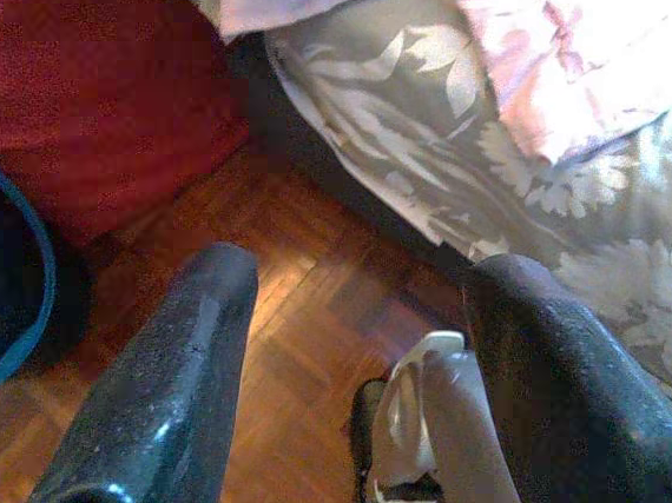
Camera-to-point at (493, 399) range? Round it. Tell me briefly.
Approximately 4 inches.
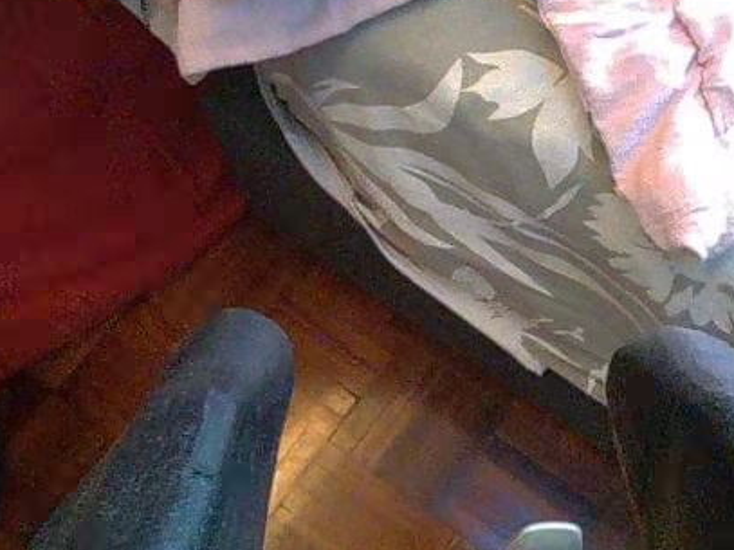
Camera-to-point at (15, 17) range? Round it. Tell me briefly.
Approximately 19 inches.
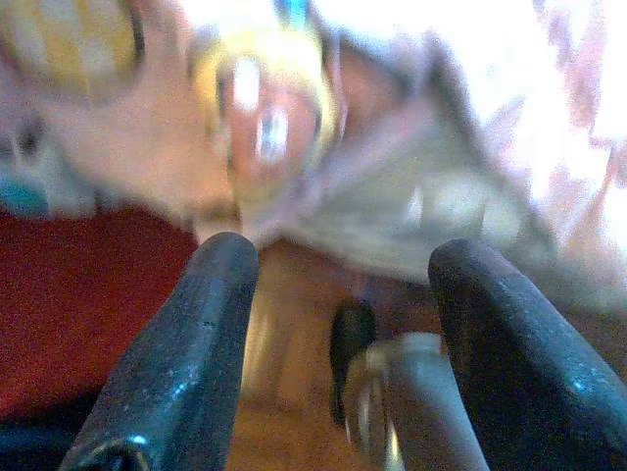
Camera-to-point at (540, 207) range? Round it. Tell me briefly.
Approximately 10 inches.
